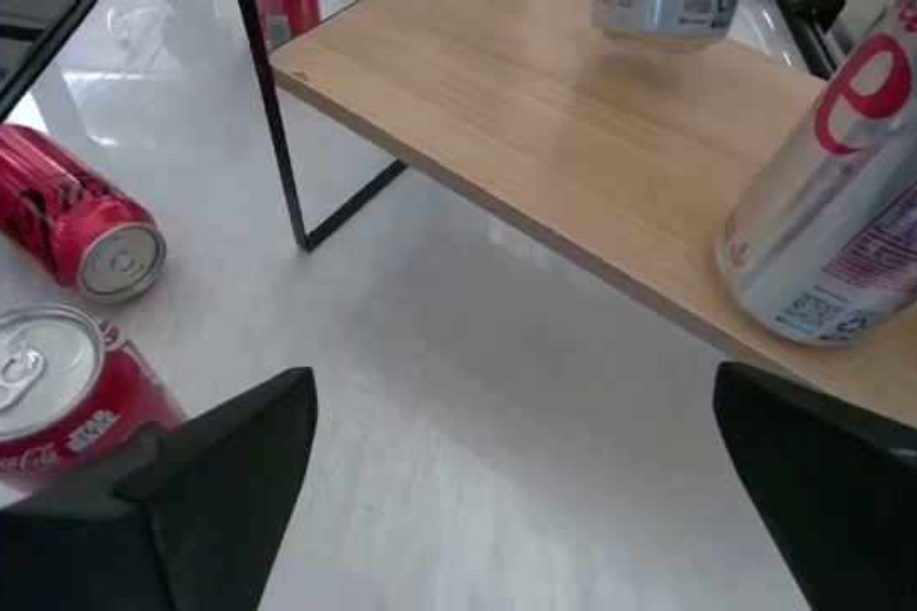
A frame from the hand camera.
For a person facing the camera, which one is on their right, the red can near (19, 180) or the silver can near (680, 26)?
the red can
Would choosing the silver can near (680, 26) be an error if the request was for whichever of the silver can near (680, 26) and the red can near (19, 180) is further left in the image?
yes
